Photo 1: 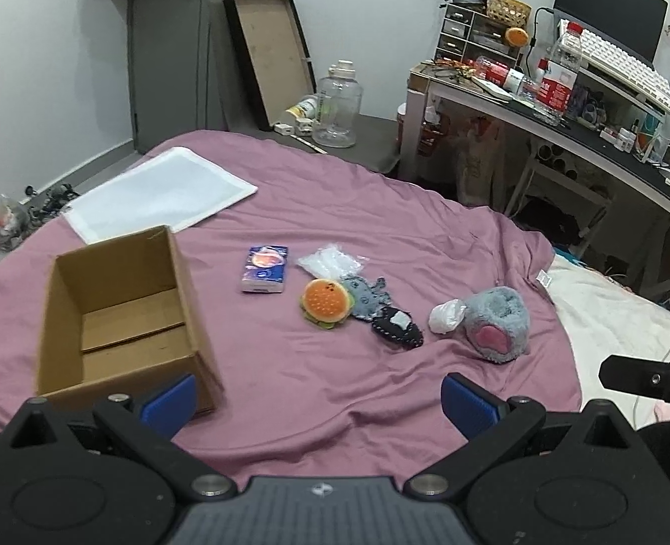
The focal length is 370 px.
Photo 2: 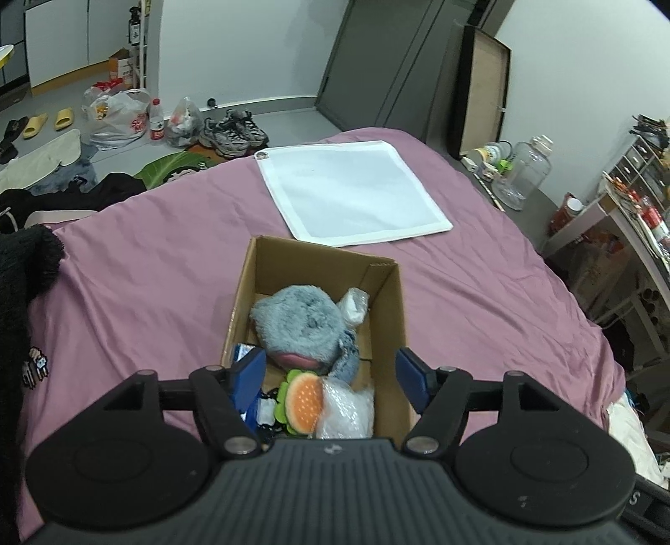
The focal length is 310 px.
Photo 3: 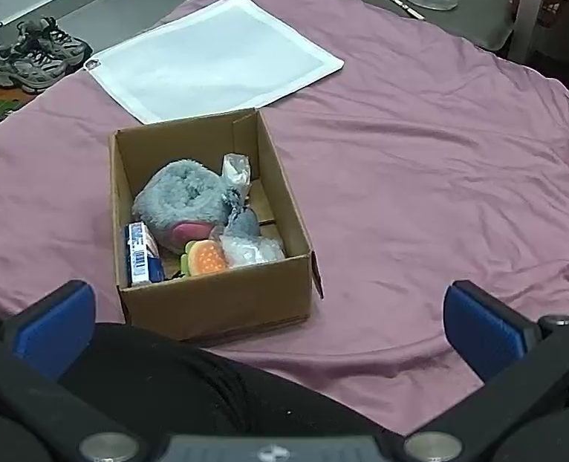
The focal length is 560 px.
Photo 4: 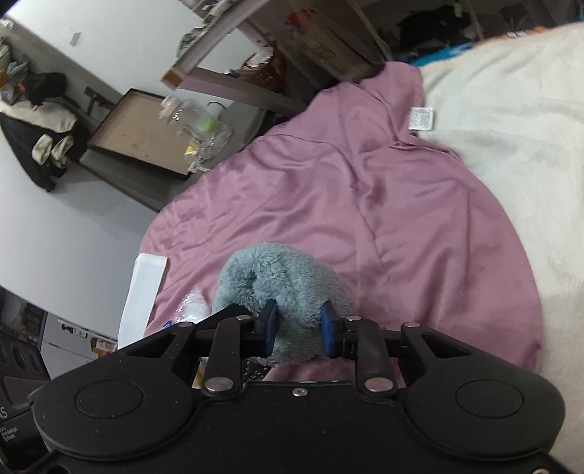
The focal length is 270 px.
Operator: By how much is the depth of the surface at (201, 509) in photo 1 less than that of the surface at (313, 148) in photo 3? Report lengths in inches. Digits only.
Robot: 23.0
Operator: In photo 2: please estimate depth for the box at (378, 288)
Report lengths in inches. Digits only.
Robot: 13.5
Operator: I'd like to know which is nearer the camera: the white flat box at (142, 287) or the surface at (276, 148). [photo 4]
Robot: surface at (276, 148)
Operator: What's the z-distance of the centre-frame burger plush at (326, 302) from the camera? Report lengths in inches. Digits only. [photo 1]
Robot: 16.4
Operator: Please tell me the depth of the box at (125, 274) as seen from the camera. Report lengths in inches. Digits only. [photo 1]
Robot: 15.4
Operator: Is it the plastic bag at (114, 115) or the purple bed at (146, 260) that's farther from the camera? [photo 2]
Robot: plastic bag
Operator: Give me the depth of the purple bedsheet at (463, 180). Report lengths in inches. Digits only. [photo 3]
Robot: 24.2
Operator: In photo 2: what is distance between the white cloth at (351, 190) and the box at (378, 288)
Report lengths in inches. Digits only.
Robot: 8.9
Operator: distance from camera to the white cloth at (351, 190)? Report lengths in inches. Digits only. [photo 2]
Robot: 19.8
